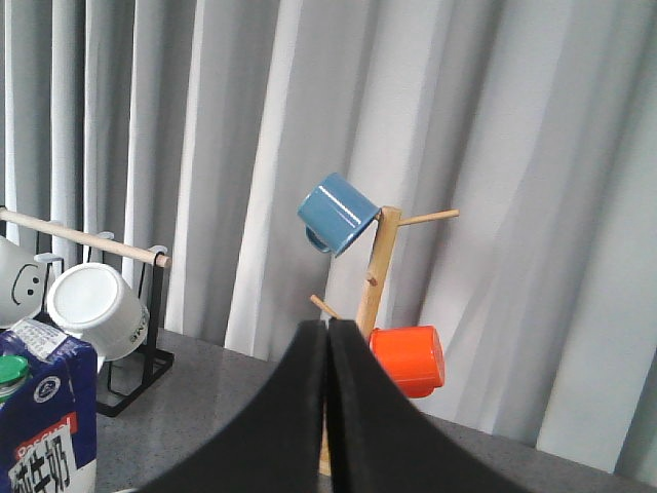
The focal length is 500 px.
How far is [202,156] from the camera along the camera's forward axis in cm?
69.3

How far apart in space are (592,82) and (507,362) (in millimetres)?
347

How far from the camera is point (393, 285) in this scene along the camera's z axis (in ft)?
2.193

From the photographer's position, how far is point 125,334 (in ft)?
1.845

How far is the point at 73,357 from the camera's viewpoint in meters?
0.338

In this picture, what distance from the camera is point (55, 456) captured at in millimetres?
342

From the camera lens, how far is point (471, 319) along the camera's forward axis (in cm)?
64.0

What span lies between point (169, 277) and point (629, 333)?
61.1 cm

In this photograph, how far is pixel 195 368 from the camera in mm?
698

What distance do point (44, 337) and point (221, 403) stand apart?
0.326 metres

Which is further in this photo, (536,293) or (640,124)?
(536,293)

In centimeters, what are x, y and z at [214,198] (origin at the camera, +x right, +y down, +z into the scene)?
(-16.0, -5.2, 72.9)

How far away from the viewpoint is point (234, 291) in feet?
2.441

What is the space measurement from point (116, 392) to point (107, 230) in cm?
27.6

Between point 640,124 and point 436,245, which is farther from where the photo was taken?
point 436,245

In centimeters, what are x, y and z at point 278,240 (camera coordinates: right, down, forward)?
(-6.4, 0.9, 69.9)

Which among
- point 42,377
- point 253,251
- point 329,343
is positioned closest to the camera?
point 329,343

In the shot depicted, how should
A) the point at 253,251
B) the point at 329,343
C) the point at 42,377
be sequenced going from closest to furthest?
the point at 329,343 < the point at 42,377 < the point at 253,251

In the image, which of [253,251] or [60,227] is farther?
[253,251]

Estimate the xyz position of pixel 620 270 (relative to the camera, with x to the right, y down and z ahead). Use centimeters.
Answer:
(33.7, 4.1, 58.2)

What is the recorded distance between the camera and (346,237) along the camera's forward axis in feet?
1.722

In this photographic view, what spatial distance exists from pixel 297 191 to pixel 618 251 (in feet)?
1.296

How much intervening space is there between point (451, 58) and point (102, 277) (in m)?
0.464
